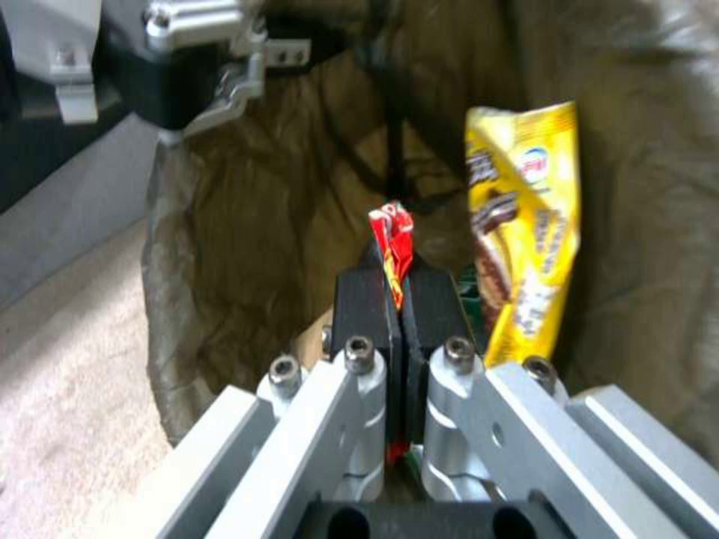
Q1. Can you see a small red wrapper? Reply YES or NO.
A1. YES.

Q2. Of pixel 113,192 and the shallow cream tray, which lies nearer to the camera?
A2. Not visible.

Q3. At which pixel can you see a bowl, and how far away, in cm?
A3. Can't see any bowl.

